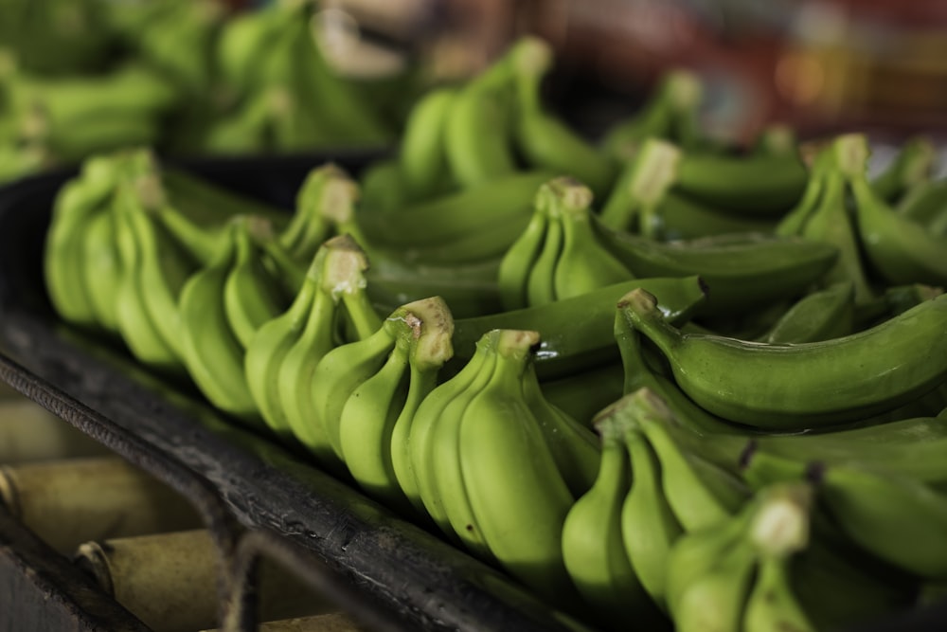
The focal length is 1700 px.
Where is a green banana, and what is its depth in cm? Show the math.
Position in the image: (515, 476)
Endpoints: (498, 334), (538, 593)
Size in the image = sqrt((538 - 498)^2 + (593 - 334)^2) = 262 px
True size: about 10.5 cm
Depth = focal length * true size / size in the image = 1700 * 10.5 / 262 = 68.1 cm
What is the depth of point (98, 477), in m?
0.87
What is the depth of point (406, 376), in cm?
74.2
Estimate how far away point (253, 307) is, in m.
0.84
